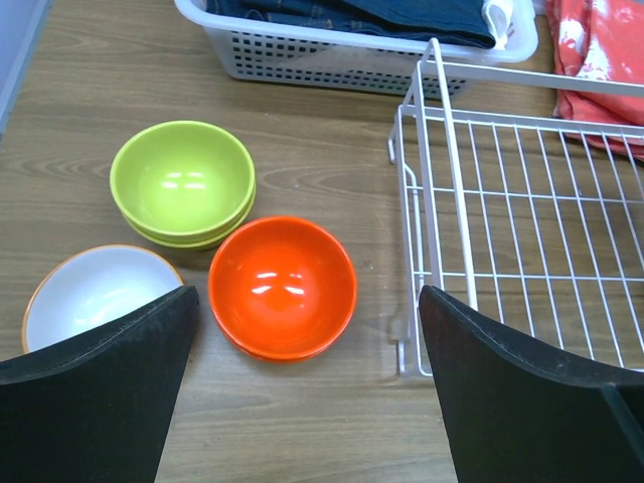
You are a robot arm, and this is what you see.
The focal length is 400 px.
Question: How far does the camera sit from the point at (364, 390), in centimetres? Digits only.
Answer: 34.0

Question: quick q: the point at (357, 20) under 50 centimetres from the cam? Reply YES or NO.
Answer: YES

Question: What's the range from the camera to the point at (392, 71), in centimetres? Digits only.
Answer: 40.8

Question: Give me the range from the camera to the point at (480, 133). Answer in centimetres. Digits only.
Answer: 46.6

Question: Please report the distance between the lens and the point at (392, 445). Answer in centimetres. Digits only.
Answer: 32.7

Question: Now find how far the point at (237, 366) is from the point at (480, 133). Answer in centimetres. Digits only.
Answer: 37.5

